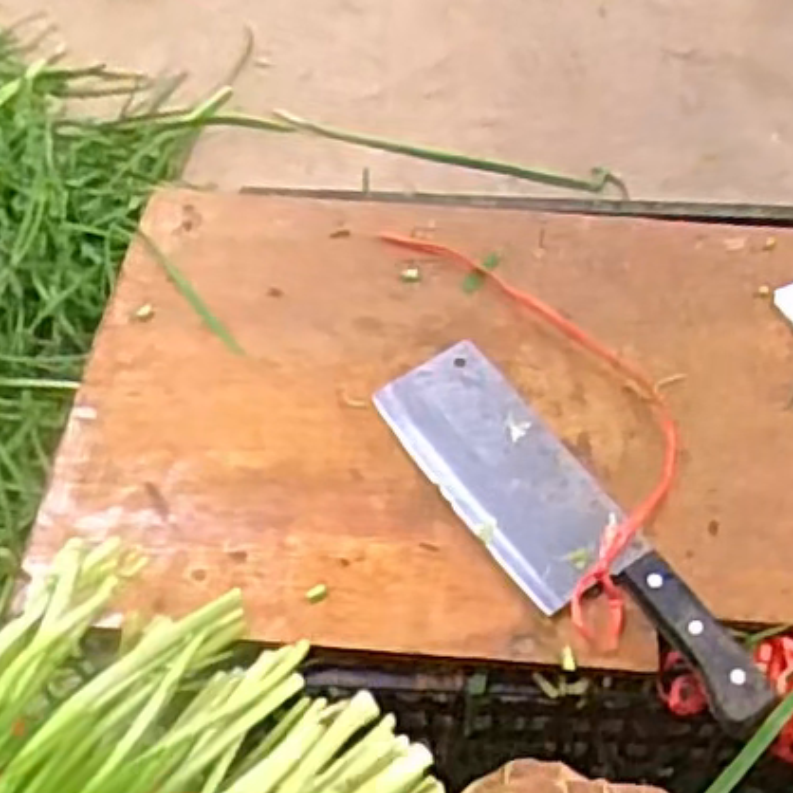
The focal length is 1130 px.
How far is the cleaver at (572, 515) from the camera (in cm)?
60.4
